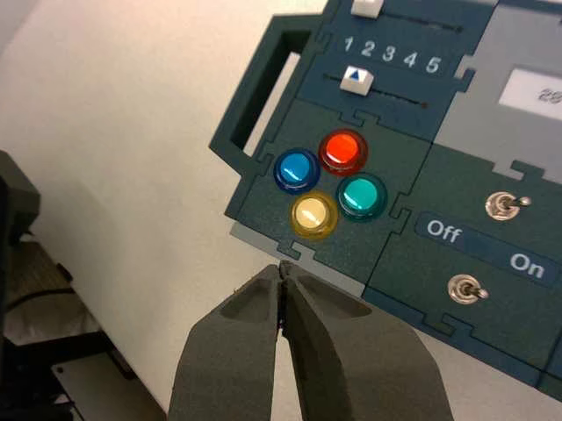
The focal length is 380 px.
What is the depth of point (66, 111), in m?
0.454
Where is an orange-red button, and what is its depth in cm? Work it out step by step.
Pixel: (342, 152)
Opposite edges: (319, 153), (367, 153)
Size in pixels = 367 − 319 = 48 px
True size ≈ 3.1 cm
Depth = focal length × true size ÷ size in pixels = 380 × 3.1 ÷ 48 = 24.5 cm
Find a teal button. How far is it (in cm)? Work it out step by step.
Pixel: (361, 196)
Opposite edges: (338, 202), (386, 191)
Size in pixels = √((386 − 338)² + (202 − 191)²) = 49 px
True size ≈ 3.0 cm
Depth = focal length × true size ÷ size in pixels = 380 × 3.0 ÷ 49 = 23.3 cm
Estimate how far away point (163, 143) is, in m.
0.400
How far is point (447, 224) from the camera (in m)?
0.223
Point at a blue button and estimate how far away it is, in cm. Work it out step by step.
Pixel: (296, 170)
Opposite edges: (273, 171), (320, 171)
Size in pixels = 320 − 273 = 47 px
True size ≈ 3.2 cm
Depth = focal length × true size ÷ size in pixels = 380 × 3.2 ÷ 47 = 25.9 cm
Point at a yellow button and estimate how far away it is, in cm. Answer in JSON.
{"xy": [314, 215], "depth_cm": 24.1}
